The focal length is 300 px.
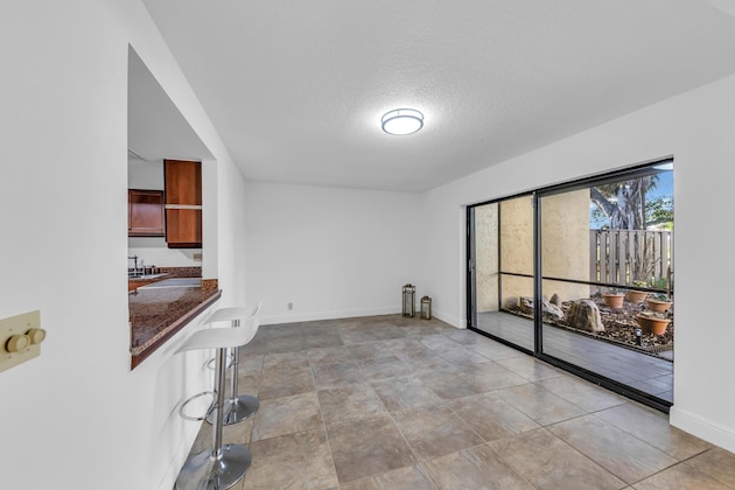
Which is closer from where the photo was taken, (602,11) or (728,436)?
(602,11)

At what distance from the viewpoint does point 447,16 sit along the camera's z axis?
143 centimetres

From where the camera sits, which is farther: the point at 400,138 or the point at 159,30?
the point at 400,138

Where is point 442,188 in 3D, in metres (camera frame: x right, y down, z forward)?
(1.32, -0.99, 5.17)

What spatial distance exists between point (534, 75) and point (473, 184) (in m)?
2.50

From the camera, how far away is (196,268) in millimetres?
4103

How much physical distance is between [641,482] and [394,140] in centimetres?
306

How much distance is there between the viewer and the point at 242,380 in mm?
2965

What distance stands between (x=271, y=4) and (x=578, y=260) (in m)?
3.88

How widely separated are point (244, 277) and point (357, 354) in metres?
2.26

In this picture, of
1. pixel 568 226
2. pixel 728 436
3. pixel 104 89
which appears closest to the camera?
pixel 104 89

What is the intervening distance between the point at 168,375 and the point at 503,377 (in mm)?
2918

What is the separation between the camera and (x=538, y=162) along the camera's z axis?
10.8ft

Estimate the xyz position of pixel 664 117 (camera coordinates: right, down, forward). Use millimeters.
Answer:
(2251, -967, 2247)

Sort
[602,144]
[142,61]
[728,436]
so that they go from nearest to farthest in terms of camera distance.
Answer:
[142,61] < [728,436] < [602,144]

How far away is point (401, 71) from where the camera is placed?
186cm

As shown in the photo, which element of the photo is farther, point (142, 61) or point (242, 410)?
point (242, 410)

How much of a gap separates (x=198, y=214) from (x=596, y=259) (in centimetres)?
412

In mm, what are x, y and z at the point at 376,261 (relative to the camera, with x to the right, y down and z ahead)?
(168, 325, 5629)

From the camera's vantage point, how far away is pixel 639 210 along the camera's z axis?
2.71 meters

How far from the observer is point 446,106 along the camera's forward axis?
91.0 inches

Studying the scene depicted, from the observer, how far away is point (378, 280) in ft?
18.5

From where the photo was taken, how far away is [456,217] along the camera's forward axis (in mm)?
4757
